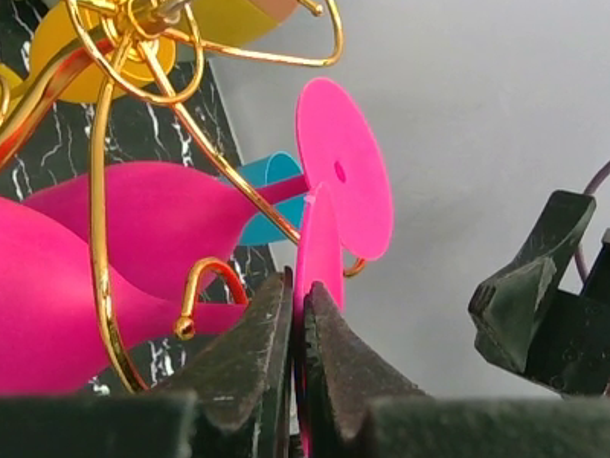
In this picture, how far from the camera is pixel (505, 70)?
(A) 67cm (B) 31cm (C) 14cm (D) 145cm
(A) 67cm
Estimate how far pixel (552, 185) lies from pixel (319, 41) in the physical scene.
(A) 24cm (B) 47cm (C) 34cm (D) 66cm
(C) 34cm
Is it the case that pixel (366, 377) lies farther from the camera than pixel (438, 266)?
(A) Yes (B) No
(B) No
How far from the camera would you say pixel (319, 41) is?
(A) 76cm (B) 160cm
(A) 76cm
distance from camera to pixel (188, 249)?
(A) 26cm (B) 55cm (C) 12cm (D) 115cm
(A) 26cm
